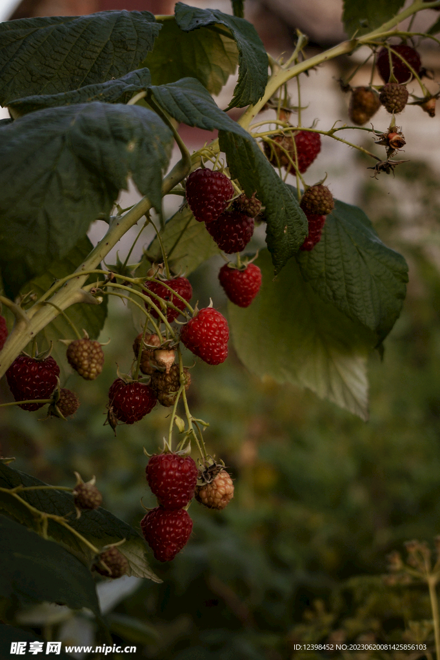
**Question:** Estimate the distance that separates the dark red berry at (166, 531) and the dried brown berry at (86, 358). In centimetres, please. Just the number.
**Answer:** 7.9

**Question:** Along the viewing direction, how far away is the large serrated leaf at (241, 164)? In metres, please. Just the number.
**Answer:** 0.310

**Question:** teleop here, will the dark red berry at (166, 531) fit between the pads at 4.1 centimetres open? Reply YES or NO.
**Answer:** YES

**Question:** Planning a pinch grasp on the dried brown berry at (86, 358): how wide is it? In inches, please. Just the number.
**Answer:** 0.5

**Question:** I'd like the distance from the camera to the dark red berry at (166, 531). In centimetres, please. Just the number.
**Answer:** 32.8

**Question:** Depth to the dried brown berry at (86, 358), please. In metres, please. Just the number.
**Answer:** 0.303

